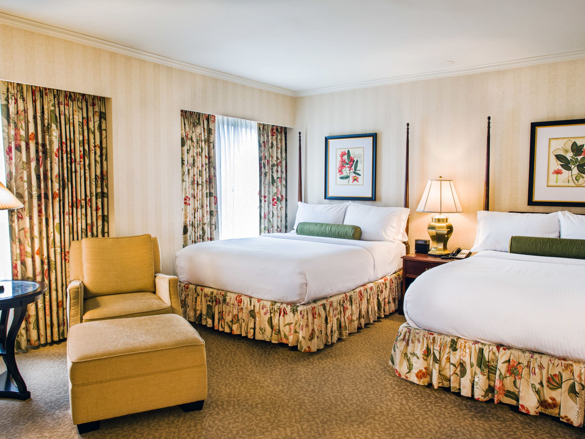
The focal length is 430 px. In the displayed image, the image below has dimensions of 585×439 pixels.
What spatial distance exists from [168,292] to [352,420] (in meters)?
1.60

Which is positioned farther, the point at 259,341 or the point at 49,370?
the point at 259,341

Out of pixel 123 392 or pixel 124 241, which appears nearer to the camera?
pixel 123 392

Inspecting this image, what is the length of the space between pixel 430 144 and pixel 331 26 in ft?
6.80

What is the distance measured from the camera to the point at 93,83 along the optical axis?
3.69m

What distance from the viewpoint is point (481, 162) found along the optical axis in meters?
4.56

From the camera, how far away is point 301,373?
3.04 m

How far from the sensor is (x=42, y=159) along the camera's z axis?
3.49 metres

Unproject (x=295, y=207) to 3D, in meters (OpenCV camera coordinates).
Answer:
(0.03, -0.17, 6.04)

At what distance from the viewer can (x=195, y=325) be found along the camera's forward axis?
13.3 ft

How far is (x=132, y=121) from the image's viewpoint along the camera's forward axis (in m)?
4.01

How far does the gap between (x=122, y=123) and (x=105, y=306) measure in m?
1.78

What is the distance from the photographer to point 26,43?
3.27 m

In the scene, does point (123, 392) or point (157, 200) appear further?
point (157, 200)

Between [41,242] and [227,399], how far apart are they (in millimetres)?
2096

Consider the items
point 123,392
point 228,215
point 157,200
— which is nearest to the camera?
point 123,392

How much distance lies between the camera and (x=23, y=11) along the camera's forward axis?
3.05 meters

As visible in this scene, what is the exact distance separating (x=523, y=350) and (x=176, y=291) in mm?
2337

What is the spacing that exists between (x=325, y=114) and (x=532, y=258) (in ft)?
10.3

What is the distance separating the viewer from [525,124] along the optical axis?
4323 mm

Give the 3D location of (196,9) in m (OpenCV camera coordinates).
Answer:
(-0.68, -1.49, 3.02)

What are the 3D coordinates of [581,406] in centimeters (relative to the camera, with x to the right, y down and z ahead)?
(153, 99, 230)

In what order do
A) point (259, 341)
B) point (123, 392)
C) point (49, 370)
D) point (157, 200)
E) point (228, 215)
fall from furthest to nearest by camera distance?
point (228, 215), point (157, 200), point (259, 341), point (49, 370), point (123, 392)
